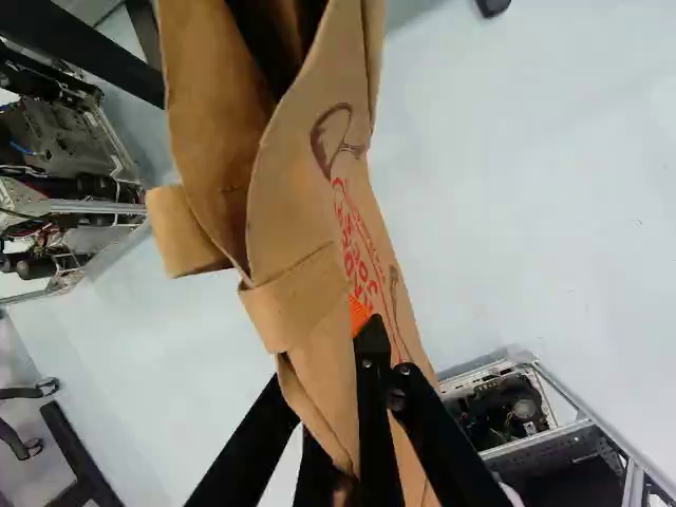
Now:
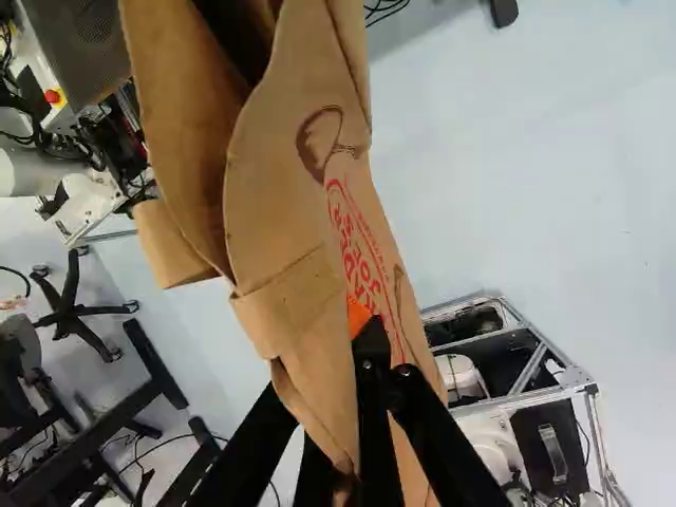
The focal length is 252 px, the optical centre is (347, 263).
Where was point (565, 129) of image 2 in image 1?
[586, 134]
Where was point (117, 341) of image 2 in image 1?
[34, 431]
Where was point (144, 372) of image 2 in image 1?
[69, 470]
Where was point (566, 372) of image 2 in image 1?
out of view
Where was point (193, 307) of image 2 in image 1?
[123, 387]
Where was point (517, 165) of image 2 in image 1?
[530, 182]
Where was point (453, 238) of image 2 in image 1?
[458, 280]
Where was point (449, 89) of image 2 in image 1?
[434, 93]
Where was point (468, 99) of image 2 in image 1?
[459, 105]
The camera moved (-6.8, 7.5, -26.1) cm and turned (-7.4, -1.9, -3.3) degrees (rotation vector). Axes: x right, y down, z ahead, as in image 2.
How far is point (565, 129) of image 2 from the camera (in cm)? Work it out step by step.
In image 1: (586, 134)
Lens distortion: small
Without the rotation = (586, 134) rotated by (7.4, 1.9, 3.3) degrees = (631, 101)
Disparity in x = 631 - 565 = 66 px
Pixels from centre = 631 - 347 = 284 px
Depth = (focal length · move right - pixels from centre · move ahead) / disparity = (252 · (-6.8) - 284 · (-26.1)) / 66 = (-1713.6 - (-7412.4)) / 66 = 5698.8 / 66 = 86.3 cm
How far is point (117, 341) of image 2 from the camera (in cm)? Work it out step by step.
In image 1: (34, 431)
Lens distortion: too large to triangulate
Depth ≈ 144.4 cm
